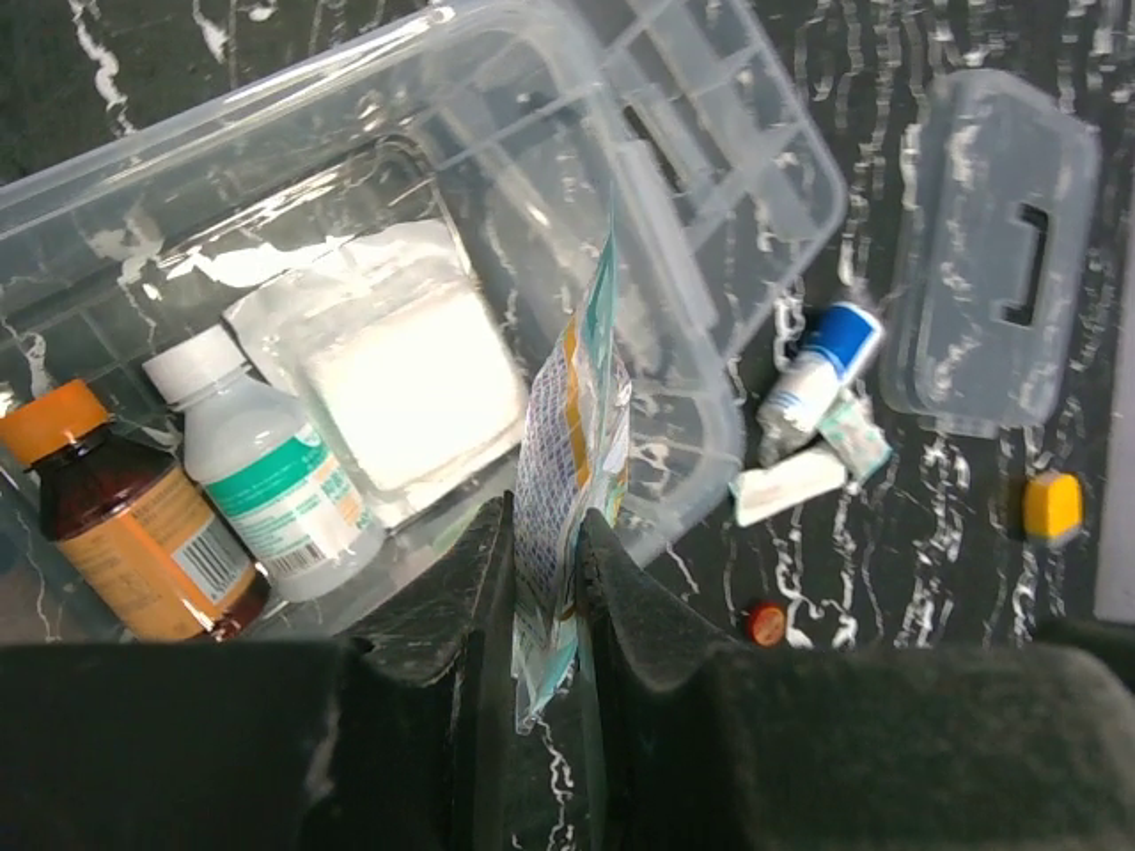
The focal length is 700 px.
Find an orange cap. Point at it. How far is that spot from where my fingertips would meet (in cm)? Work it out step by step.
Where the fingertips would meet: pixel (546, 518), depth: about 14.9 cm
Orange cap: pixel (41, 426), depth: about 21.0 cm
Forward = object depth - fingertip depth = 21.0 - 14.9 = 6.1 cm
Right of the fingertips: about -15.5 cm
Down from the fingertips: about -2.0 cm
Straight-line distance = sqrt(forward^2 + right^2 + down^2) = sqrt(6.1^2 + (-15.5)^2 + (-2.0)^2) = 16.8 cm
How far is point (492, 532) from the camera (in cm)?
12.0
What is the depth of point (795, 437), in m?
0.383
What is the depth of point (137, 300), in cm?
24.9
